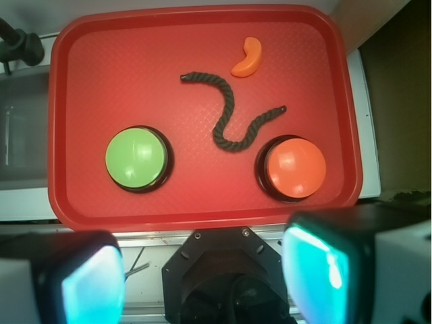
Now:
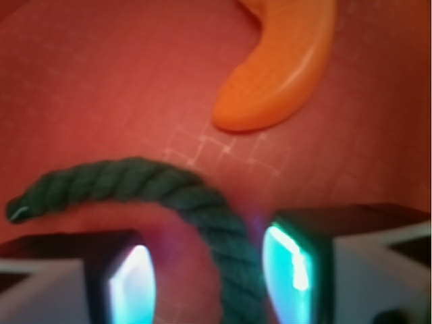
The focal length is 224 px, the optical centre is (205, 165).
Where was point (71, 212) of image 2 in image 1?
[190, 84]
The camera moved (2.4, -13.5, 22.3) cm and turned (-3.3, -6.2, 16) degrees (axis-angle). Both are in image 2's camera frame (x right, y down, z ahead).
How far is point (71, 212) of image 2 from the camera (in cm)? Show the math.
In image 1: (190, 84)
Lens distortion: too large to triangulate
Estimated depth ≈ 7.1 cm
